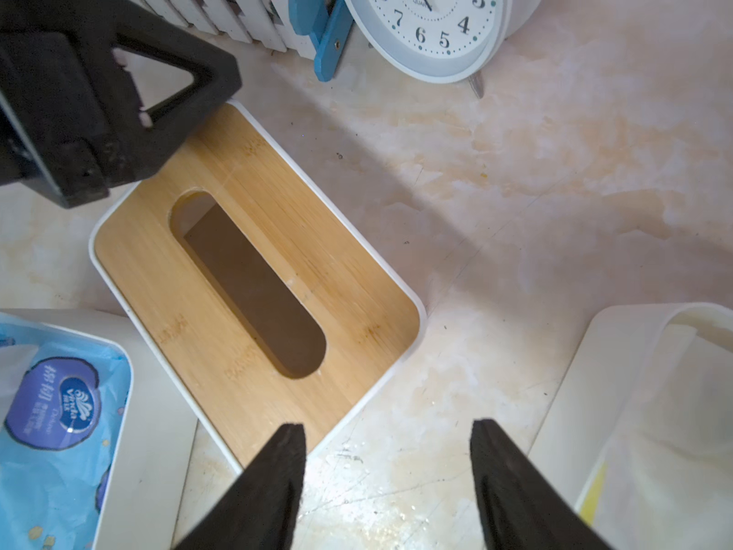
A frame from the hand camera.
How far is the point at column 106, row 431 from me, looking through this camera? Round it. Reply in plain English.
Answer: The distance from the camera to the point at column 106, row 431 is 17 centimetres.
How far is the point at column 257, row 215 from me, looking through this camera? Round it. Reply in plain English.
Answer: The distance from the camera to the point at column 257, row 215 is 17 centimetres.
How far is the tissue paper at pixel column 51, row 419 from me, looking through this camera? Round it. Reply in plain English.
Answer: The distance from the camera to the tissue paper at pixel column 51, row 419 is 17 centimetres.
How far is the tissue box at pixel column 346, row 285 from me, looking through this camera? Round it. Reply in plain English.
Answer: The distance from the camera to the tissue box at pixel column 346, row 285 is 15 centimetres.
How far is the point at column 463, row 176 from me, looking through this camera? Round it. Reply in plain English.
Answer: The distance from the camera to the point at column 463, row 176 is 21 centimetres.
